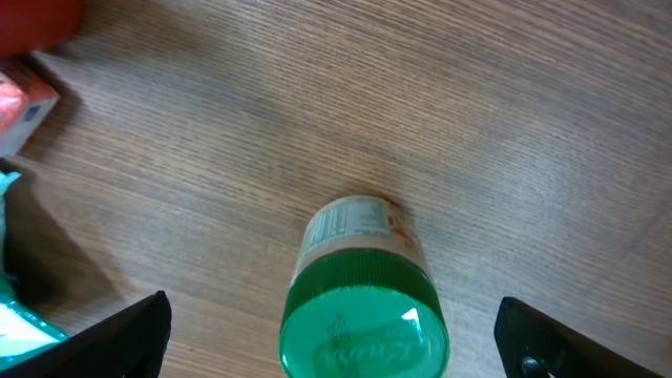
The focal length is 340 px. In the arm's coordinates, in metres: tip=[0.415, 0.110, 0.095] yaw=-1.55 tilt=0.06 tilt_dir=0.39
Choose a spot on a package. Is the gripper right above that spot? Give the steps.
Package: at (28, 98)
Going straight down, the gripper lands at: (337, 182)
Error right in the picture ≈ -0.152 m
Error up in the picture ≈ 0.048 m
Picture right, in the arm's axes = (cos(yaw), sin(yaw)) = (cos(-1.55), sin(-1.55)) = (0.021, -1.000)
Picture up, in the arm's axes = (-sin(yaw), cos(yaw)) = (1.000, 0.021)
Move = error right × picture right + error up × picture up = -0.152 × (0.021, -1.000) + 0.048 × (1.000, 0.021) = (0.045, 0.153) m
New position = tip + move = (0.415, 0.110) + (0.045, 0.153) = (0.460, 0.263) m
Distance to move = √(0.045² + 0.153²) = 0.159 m
Lined up (within 0.02 m)? 0.159 ≥ 0.02, so no
